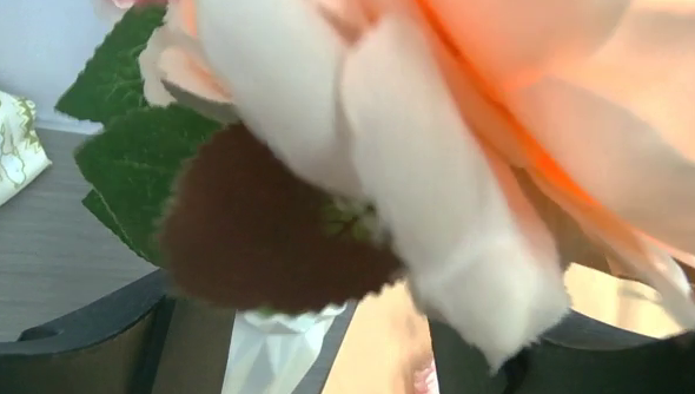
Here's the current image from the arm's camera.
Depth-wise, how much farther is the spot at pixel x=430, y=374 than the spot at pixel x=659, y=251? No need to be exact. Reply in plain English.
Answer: The front-to-back separation from the spot at pixel x=659, y=251 back to the spot at pixel x=430, y=374 is 0.42 m.
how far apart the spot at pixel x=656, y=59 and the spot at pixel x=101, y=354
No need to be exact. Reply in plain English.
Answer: The straight-line distance between the spot at pixel x=656, y=59 and the spot at pixel x=101, y=354 is 0.07 m.
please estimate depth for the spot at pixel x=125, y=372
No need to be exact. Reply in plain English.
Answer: The z-distance from the camera to the spot at pixel x=125, y=372 is 0.07 m.
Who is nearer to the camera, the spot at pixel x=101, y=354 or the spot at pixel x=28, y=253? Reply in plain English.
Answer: The spot at pixel x=101, y=354 and the spot at pixel x=28, y=253 differ in depth, and the closer of them is the spot at pixel x=101, y=354.
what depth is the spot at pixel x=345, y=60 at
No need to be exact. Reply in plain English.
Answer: The spot at pixel x=345, y=60 has a depth from the camera of 0.05 m.
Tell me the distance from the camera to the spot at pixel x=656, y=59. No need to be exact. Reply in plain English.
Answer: The distance from the camera to the spot at pixel x=656, y=59 is 0.05 m.
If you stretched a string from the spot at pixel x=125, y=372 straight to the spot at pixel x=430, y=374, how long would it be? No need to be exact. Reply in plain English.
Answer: The straight-line distance between the spot at pixel x=125, y=372 and the spot at pixel x=430, y=374 is 0.44 m.
